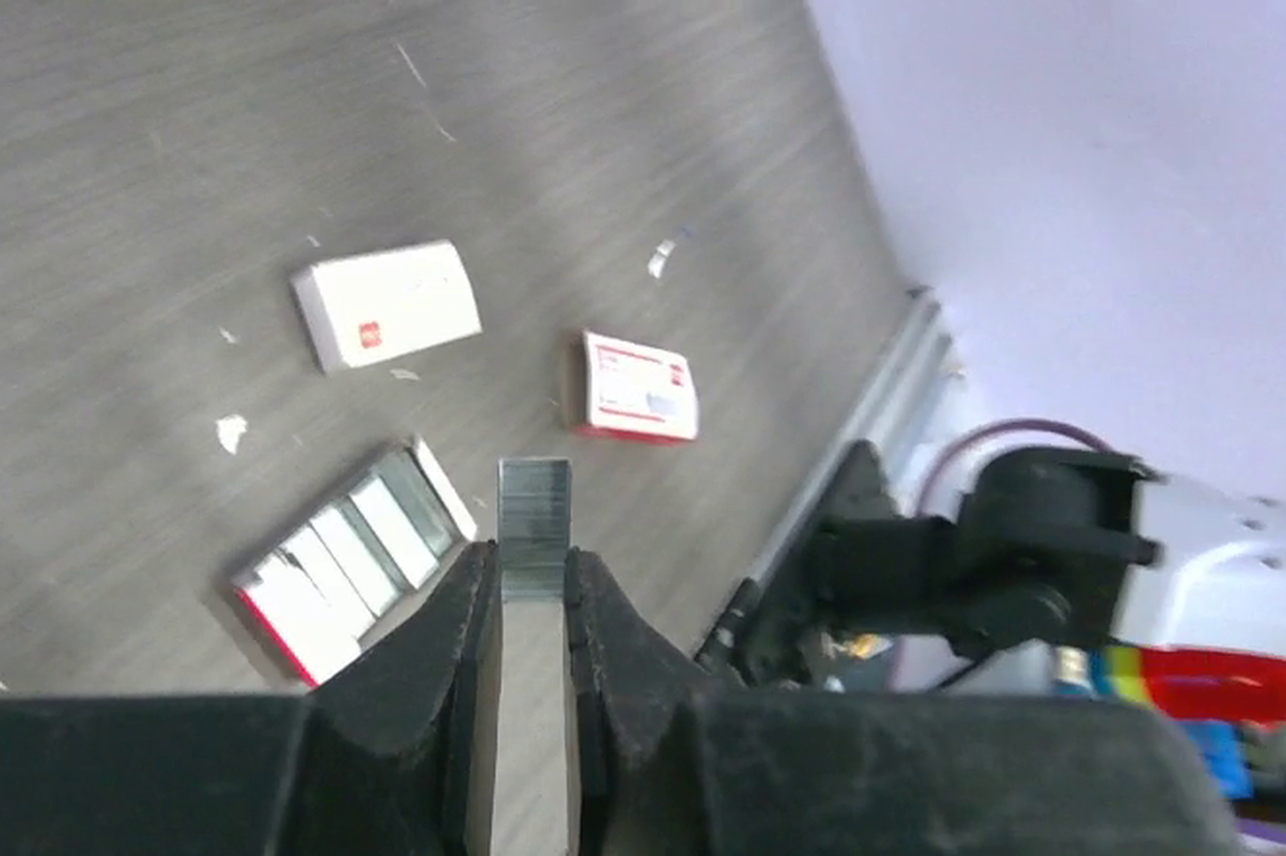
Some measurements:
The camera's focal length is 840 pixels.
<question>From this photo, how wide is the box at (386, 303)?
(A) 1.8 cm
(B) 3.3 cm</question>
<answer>B</answer>
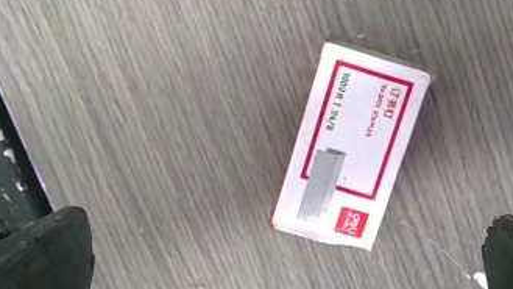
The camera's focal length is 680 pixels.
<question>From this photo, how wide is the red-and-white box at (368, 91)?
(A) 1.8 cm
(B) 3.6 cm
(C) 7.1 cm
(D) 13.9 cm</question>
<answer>B</answer>
